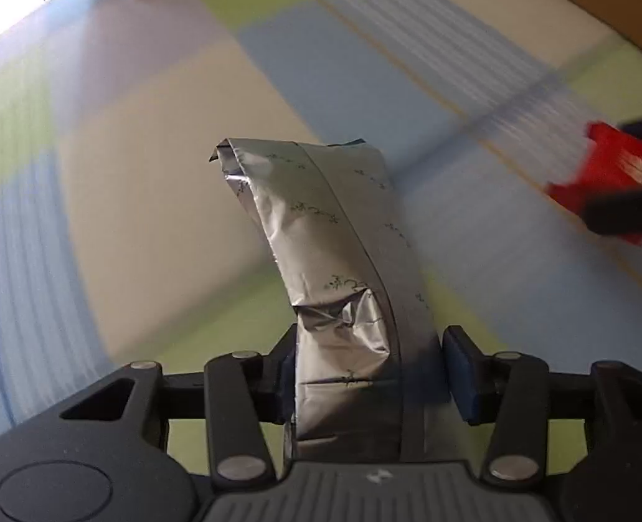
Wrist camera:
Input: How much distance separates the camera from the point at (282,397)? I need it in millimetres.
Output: about 102 mm
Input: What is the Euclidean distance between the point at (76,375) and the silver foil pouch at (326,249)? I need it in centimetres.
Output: about 15.8 cm
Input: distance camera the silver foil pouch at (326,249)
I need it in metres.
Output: about 0.117 m
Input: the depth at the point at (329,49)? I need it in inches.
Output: about 10.7 in
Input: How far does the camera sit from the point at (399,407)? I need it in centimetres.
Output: about 10.6 cm
